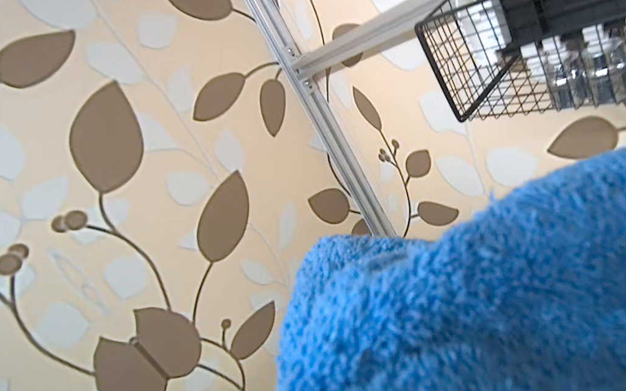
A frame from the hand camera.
Depth estimate for point (485, 1), please.
A. 51.3 cm
B. 7.7 cm
C. 27.2 cm
D. 14.5 cm
Answer: C
Less than 80 cm between the lens and point (360, 37)?
A. Yes
B. No
Answer: A
Checking: how far is point (521, 132) from my camera right now?
A. 80.7 cm
B. 49.2 cm
Answer: B
Between point (57, 200) and point (558, 66), which is nearer the lens?
A. point (558, 66)
B. point (57, 200)
Answer: A
Tell me the distance between the camera and point (214, 384).
A. 36.0 cm
B. 17.5 cm
C. 74.2 cm
D. 8.5 cm
Answer: C
